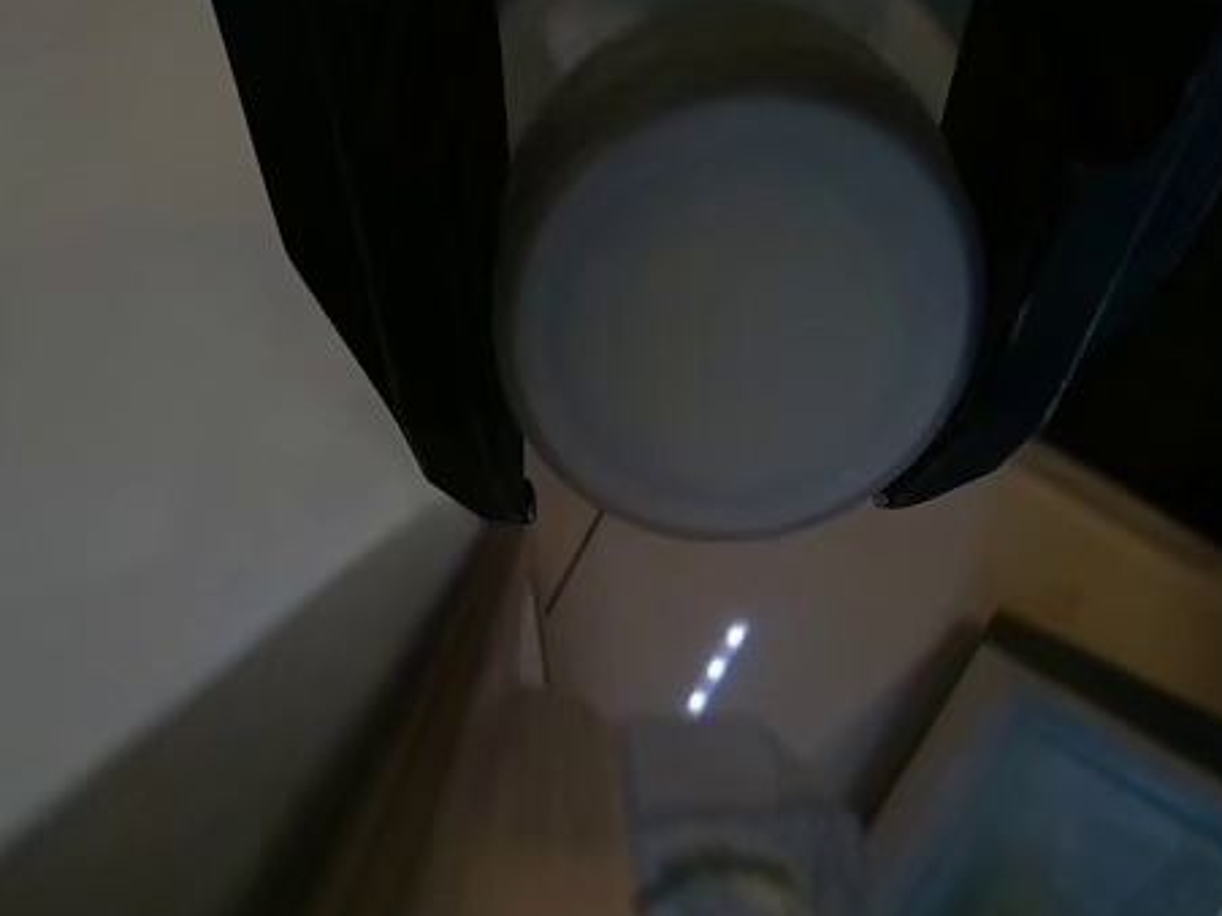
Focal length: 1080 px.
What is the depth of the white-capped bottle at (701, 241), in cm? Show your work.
Physical span ≈ 3.2 cm
Endpoints: (502, 241), (974, 241)
Apparent span = 974 - 502 = 472 px
Depth = focal length * physical span / apparent span = 1080 * 3.2 / 472 = 7.3 cm
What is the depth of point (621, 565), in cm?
76.5
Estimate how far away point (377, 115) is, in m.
0.066
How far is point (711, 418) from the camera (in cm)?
8.0
